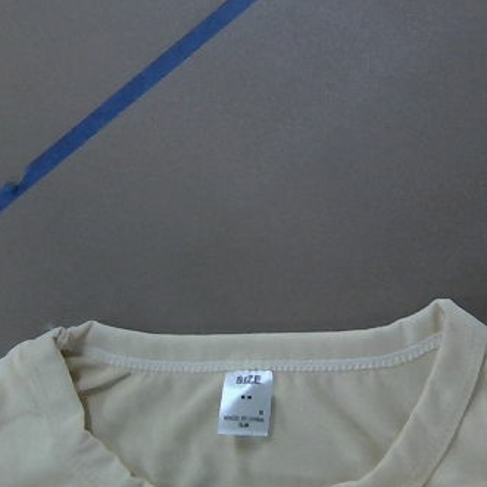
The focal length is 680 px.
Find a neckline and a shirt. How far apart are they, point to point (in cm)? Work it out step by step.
Neckline: at (443, 325), depth ≈ 26.5 cm
Shirt: at (439, 443), depth ≈ 25.7 cm
Gap across the image ≈ 4.3 cm
Depth gap = 26.5 − 25.7 = 0.8 cm
Straight-line distance = √(gap across the image² + depth gap²) = √(4.3² + 0.8²) = 4.4 cm
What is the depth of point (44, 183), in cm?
32.0
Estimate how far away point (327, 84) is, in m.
0.306
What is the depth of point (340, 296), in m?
0.286
